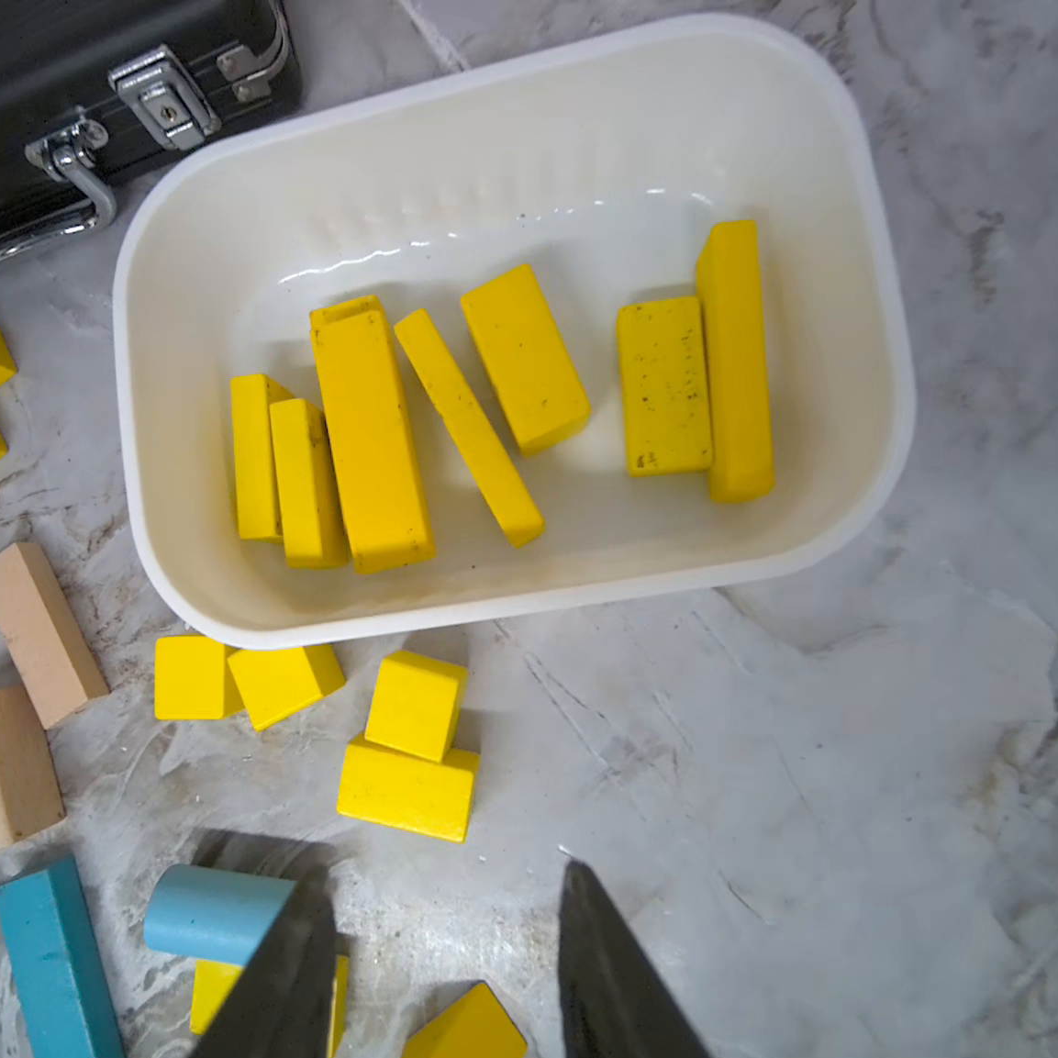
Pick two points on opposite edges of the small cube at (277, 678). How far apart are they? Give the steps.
Actual size ≈ 3.7 cm
Edge pixels: (240, 694), (335, 656)
Size in pixels = √((335 − 240)² + (694 − 656)²) = 102 px
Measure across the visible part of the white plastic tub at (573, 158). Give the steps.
Actual size ≈ 24.2 cm
Edge pixels: (118, 387), (895, 272)
Size in pixels = √((895 − 118)² + (387 − 272)²) = 785 px
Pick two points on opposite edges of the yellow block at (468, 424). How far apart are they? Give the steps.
Actual size ≈ 8.9 cm
Edge pixels: (409, 316), (531, 539)
Size in pixels = √((531 − 409)² + (539 − 316)²) = 254 px
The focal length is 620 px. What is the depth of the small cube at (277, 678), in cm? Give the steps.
Depth = focal length × actual size ÷ size in pixels = 620 × 3.7 ÷ 102 = 22.5 cm
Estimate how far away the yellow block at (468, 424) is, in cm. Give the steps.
Depth = focal length × actual size ÷ size in pixels = 620 × 8.9 ÷ 254 = 21.7 cm
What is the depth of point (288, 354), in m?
0.27
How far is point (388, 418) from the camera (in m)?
0.23
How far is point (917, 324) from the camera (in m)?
0.23
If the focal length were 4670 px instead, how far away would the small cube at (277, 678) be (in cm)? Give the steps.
Depth = focal length × actual size ÷ size in pixels = 4670 × 3.7 ÷ 102 = 169.4 cm
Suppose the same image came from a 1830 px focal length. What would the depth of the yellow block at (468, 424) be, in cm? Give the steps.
Depth = focal length × actual size ÷ size in pixels = 1830 × 8.9 ÷ 254 = 64.1 cm
